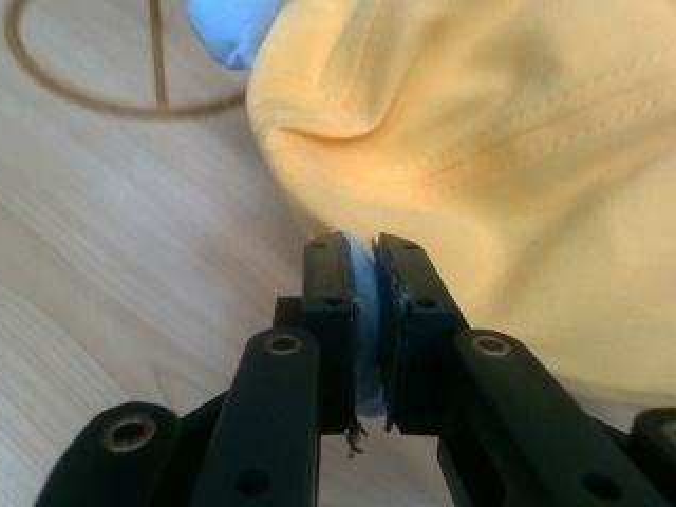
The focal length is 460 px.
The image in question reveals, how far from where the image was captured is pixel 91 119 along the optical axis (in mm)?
225

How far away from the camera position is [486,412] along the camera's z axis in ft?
0.20

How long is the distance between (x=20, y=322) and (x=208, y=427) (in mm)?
142

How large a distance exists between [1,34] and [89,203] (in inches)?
5.06

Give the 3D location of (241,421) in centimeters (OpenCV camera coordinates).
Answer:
(-1.2, 2.1, 5.6)

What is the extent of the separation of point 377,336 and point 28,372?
137 mm

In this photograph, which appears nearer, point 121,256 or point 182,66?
point 121,256

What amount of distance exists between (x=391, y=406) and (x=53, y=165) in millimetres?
199

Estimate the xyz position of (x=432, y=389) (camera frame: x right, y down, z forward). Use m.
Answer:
(0.016, 0.024, 0.081)

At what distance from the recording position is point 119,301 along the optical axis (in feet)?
0.59

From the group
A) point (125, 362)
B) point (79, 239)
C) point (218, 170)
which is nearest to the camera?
point (125, 362)

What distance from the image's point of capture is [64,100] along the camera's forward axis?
8.93 inches

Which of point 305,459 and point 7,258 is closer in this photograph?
point 305,459

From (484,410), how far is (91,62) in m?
0.27

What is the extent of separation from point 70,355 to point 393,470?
0.13 m

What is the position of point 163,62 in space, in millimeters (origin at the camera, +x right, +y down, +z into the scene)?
(-101, -111, 260)

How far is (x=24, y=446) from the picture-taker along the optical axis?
0.478 feet

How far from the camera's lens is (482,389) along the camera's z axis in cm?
6.4

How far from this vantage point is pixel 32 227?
0.19 m

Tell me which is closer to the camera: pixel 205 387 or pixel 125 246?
pixel 205 387

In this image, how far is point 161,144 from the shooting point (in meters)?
0.23

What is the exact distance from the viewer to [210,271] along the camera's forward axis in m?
0.20

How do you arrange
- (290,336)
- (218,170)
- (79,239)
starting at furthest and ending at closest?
(218,170) → (79,239) → (290,336)
